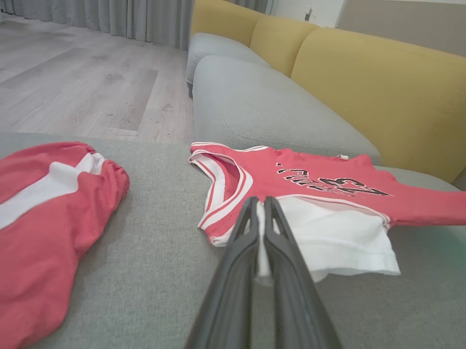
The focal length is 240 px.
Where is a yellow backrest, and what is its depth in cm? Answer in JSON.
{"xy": [418, 96], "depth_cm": 73.6}
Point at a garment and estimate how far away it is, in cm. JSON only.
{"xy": [29, 212], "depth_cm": 18.0}
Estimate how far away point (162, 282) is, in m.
0.20
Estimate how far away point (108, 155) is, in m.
0.33
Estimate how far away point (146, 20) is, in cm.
282.0
